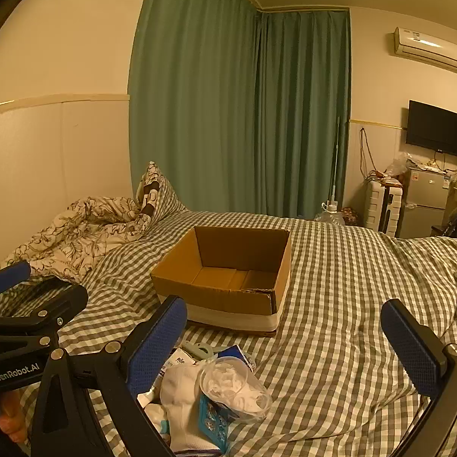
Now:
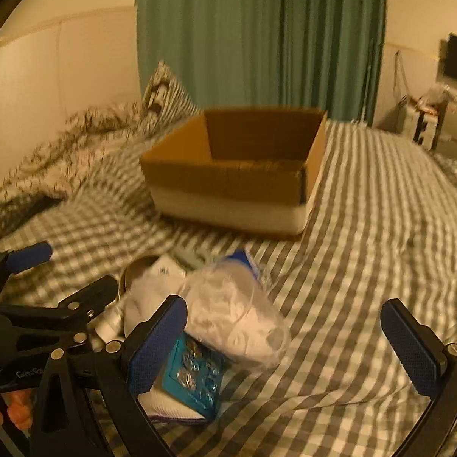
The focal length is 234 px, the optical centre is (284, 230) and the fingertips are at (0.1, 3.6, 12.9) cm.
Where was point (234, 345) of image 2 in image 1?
[237, 405]
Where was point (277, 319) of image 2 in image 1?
[262, 390]
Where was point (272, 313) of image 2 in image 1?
[259, 386]
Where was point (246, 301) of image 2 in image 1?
[243, 380]
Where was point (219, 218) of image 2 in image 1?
[214, 322]
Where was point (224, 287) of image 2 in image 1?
[227, 372]
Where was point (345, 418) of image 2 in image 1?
[312, 447]
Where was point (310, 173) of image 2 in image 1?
[278, 293]
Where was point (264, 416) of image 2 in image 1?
[258, 447]
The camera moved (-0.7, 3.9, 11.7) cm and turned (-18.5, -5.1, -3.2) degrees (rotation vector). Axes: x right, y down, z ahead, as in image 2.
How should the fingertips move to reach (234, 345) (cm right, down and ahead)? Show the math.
Same point in image 1: (237, 405)
Lens distortion: too large to triangulate
Estimated depth ≈ 14.8 cm
Right of the camera ≈ -3.5 cm
Down from the camera ≈ 8.0 cm
Offset = (right, down, depth) - fingertips = (-3.5, 8.0, 14.8) - (0.1, 3.6, 12.9) = (-3.6, 4.4, 1.9) cm
Would the fingertips close on that exact spot? no
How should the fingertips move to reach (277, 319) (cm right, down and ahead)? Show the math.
Same point in image 1: (262, 390)
Lens distortion: too large to triangulate
Estimated depth ≈ 18.6 cm
Right of the camera ≈ -0.6 cm
Down from the camera ≈ 7.4 cm
Offset = (right, down, depth) - fingertips = (-0.6, 7.4, 18.6) - (0.1, 3.6, 12.9) = (-0.7, 3.8, 5.7) cm
Would the fingertips close on that exact spot? no
